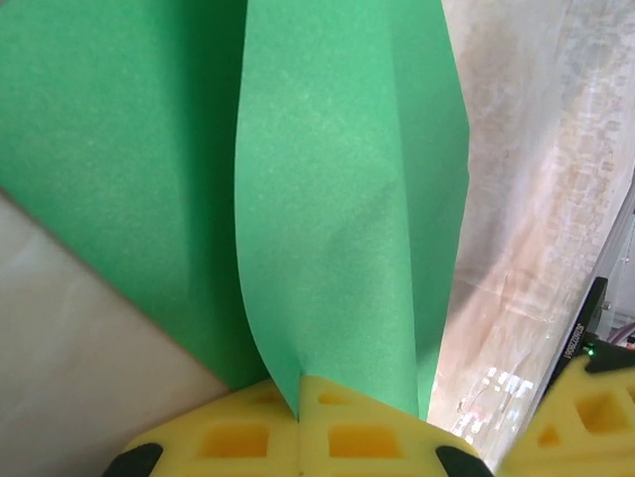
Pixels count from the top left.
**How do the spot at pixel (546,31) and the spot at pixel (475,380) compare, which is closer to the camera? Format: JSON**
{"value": "spot at pixel (546,31)"}

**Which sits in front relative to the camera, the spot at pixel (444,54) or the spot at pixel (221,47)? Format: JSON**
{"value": "spot at pixel (221,47)"}

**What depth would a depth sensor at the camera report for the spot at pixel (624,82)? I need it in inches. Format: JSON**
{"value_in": 12.8}

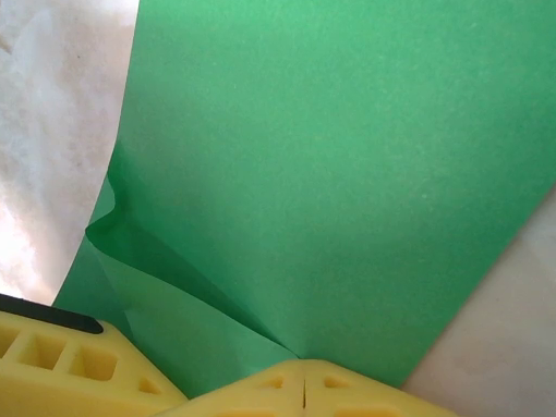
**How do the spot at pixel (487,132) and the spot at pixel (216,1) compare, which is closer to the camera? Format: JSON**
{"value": "spot at pixel (487,132)"}

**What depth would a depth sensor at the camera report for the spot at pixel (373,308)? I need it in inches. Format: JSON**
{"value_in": 3.1}

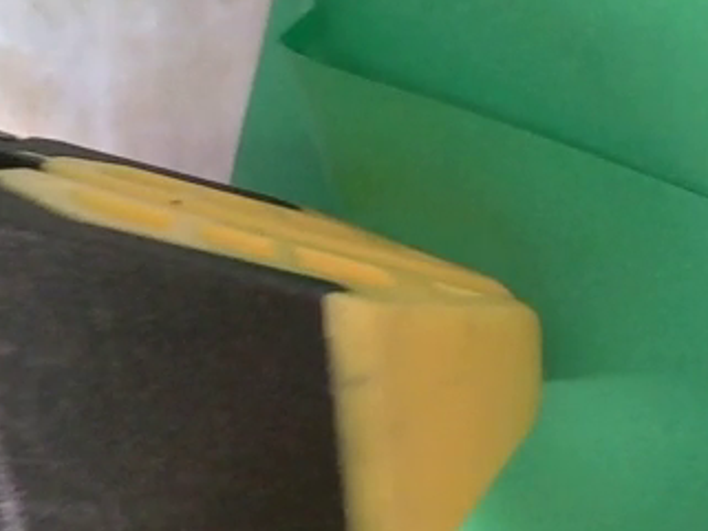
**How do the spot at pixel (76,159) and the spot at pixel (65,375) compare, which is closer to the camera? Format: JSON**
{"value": "spot at pixel (65,375)"}

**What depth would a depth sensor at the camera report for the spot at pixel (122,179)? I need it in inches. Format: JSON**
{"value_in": 4.1}

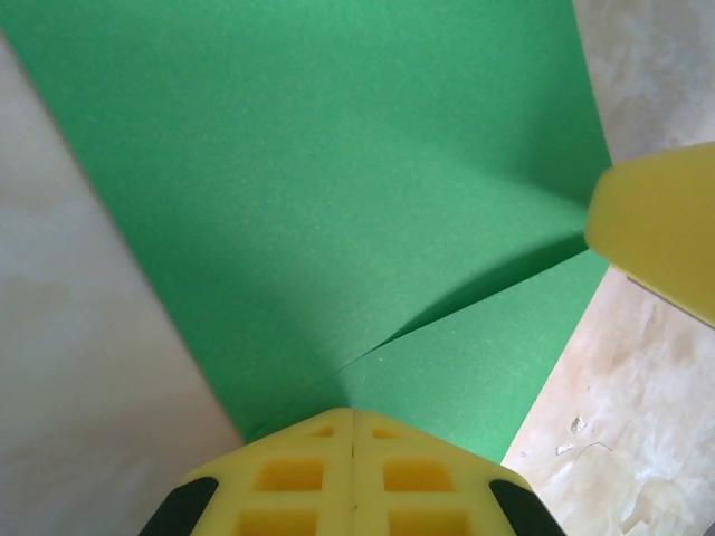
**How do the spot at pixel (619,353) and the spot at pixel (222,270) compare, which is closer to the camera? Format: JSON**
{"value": "spot at pixel (222,270)"}

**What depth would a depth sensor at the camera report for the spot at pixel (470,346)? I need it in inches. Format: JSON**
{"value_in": 4.7}

